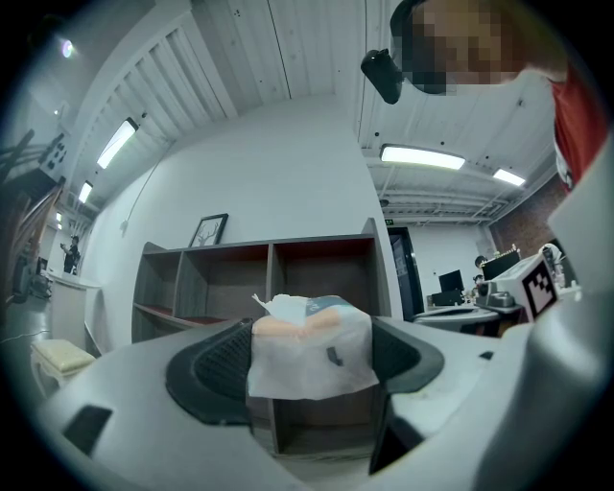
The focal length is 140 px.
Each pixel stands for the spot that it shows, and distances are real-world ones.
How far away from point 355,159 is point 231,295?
0.766 m

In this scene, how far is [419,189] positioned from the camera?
6.884 ft

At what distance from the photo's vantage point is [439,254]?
8.767 ft

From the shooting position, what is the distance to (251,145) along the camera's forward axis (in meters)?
0.773

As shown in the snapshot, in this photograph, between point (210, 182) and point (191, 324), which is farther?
point (210, 182)

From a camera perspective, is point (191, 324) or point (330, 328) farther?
point (191, 324)

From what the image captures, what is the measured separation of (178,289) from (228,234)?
0.891 feet

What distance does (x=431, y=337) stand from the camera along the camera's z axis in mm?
45

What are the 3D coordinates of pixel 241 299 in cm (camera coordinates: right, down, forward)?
(-22.1, 18.2, 43.7)

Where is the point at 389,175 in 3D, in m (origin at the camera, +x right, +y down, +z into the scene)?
(1.149, -0.984, 1.794)

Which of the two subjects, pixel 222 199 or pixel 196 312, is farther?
pixel 222 199

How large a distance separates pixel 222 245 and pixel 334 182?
47.4cm

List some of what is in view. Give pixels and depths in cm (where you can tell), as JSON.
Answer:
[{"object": "shelf", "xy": [173, 279]}, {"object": "pack", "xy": [310, 350], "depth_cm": 7.4}]

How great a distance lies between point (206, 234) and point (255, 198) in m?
0.253

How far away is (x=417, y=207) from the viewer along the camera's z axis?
267.2 cm

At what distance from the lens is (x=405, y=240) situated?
301.0 centimetres

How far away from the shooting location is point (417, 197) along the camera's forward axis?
2153mm

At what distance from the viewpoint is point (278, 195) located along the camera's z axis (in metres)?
0.574
